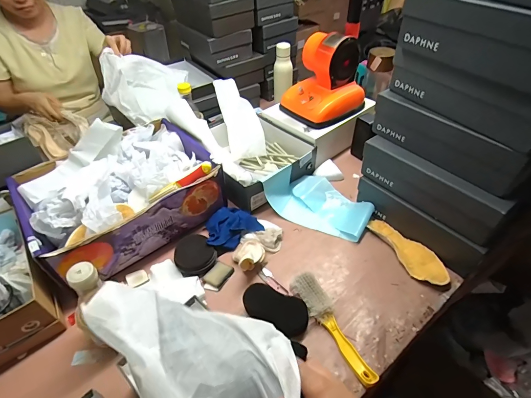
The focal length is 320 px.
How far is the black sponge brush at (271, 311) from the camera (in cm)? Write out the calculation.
Edge pixels: (244, 291), (307, 325)
Real size across the line of sight ≈ 14.0 cm
Size in the image = √((307 − 244)² + (325 − 291)²) = 72 px
Distance from the camera = focal length × real size / size in the image = 320 × 14.0 / 72 = 62.2 cm
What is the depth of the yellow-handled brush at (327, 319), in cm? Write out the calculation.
Edge pixels: (296, 276), (377, 381)
Real size across the line of sight ≈ 24.8 cm
Size in the image = √((377 − 296)² + (381 − 276)²) = 133 px
Distance from the camera = focal length × real size / size in the image = 320 × 24.8 / 133 = 59.7 cm
